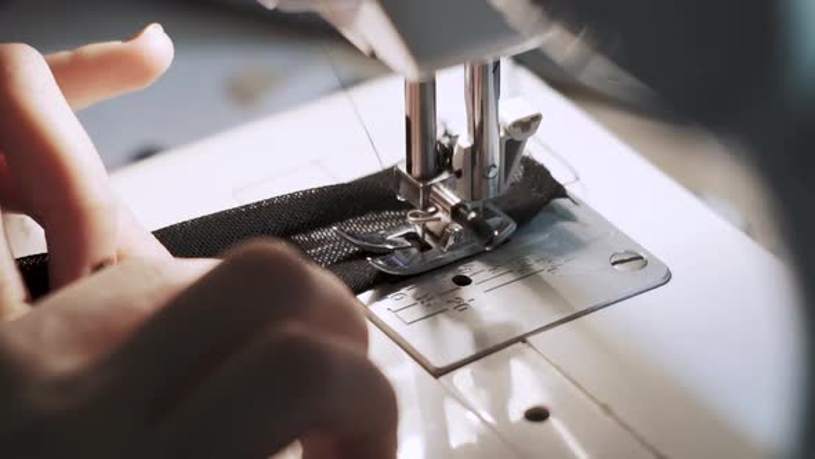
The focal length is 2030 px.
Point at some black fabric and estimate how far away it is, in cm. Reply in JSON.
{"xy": [317, 224], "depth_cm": 37.6}
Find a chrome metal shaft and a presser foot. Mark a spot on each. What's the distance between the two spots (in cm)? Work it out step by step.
Chrome metal shaft: pixel (484, 127), depth ≈ 35.0 cm
Presser foot: pixel (433, 239), depth ≈ 36.8 cm
Gap across the image ≈ 2.1 cm
Depth gap = 36.8 − 35.0 = 1.8 cm
Total distance = √(gap across the image² + depth gap²) = √(2.1² + 1.8²) = 2.8 cm
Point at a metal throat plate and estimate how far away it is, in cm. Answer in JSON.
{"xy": [515, 288], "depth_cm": 36.1}
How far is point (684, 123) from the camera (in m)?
0.268
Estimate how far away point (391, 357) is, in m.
0.347
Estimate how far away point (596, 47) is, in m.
0.283
